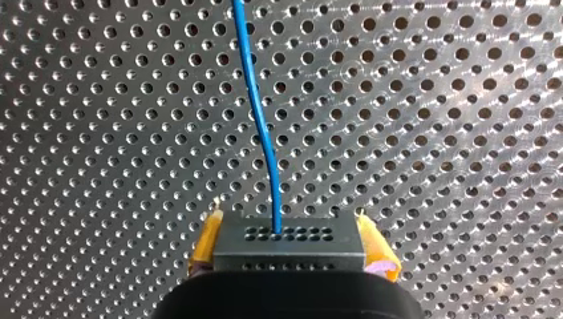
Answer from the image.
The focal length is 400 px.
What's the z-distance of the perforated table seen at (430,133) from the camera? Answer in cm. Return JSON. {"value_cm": 28.5}
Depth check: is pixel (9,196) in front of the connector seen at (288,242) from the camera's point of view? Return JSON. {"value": false}
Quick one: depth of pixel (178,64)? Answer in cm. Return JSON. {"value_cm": 28.8}
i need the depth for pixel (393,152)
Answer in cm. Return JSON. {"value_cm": 29.4}
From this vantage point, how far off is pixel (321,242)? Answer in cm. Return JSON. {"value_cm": 10.7}
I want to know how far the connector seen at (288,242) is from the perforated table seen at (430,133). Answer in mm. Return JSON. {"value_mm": 211}
